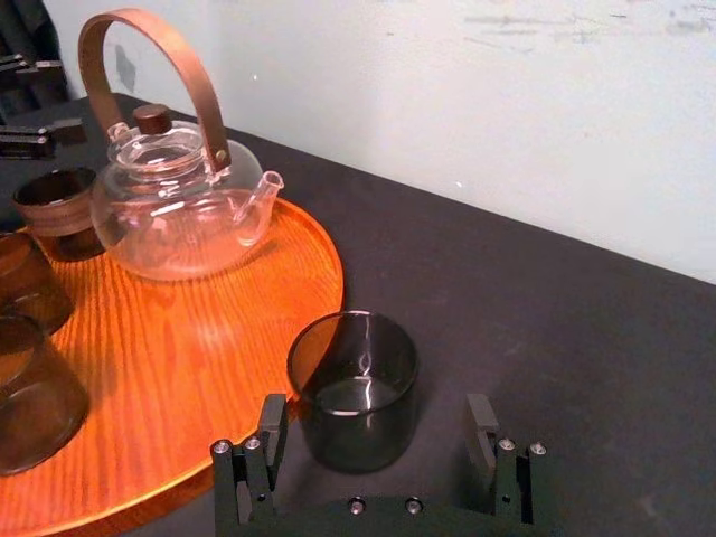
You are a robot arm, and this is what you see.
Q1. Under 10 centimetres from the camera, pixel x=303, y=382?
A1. no

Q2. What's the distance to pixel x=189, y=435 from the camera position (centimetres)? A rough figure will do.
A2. ~26 centimetres

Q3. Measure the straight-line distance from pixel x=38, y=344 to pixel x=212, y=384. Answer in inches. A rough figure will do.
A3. ~4 inches

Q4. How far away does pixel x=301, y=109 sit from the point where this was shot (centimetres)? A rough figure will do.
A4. ~54 centimetres

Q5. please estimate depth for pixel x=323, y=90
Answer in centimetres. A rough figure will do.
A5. ~50 centimetres

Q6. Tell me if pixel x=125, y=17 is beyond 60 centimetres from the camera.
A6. no

